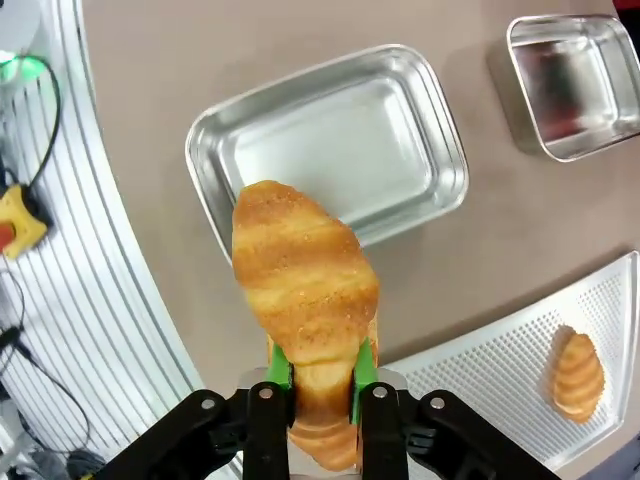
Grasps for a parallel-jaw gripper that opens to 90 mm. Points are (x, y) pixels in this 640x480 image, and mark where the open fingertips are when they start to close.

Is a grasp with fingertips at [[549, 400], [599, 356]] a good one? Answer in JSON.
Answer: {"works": true}

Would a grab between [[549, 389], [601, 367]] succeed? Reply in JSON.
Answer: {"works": true}

